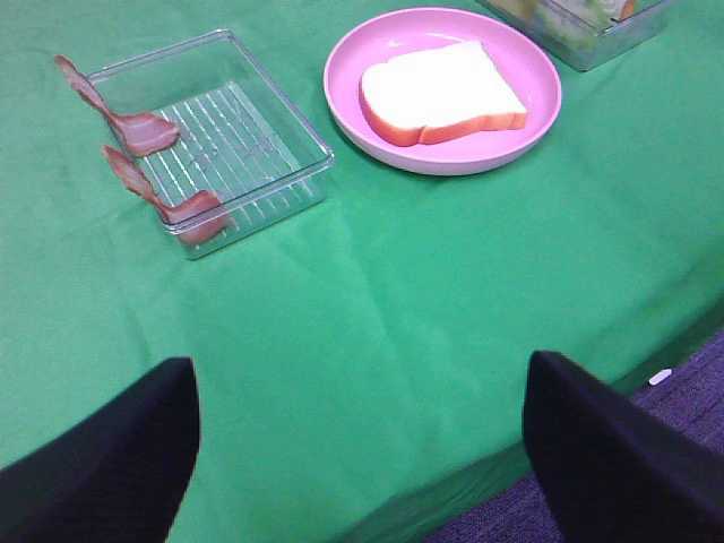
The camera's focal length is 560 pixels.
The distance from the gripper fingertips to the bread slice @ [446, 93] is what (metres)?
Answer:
~0.415 metres
